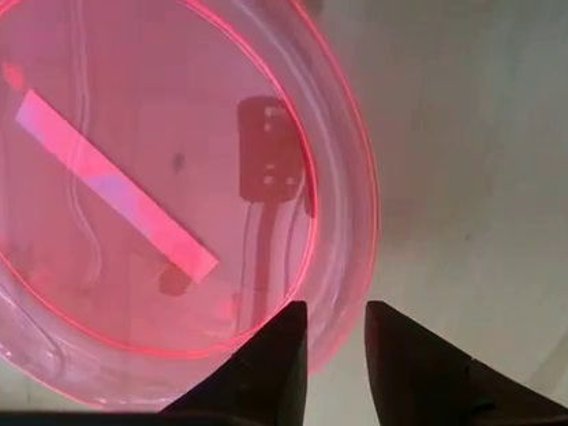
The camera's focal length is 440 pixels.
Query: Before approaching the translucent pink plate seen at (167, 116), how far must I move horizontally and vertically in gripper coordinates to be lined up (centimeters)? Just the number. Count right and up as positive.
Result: [-4.8, 4.8]
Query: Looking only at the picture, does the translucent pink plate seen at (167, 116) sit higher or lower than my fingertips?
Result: higher
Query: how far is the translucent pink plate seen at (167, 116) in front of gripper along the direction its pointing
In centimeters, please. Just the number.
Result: 3.4
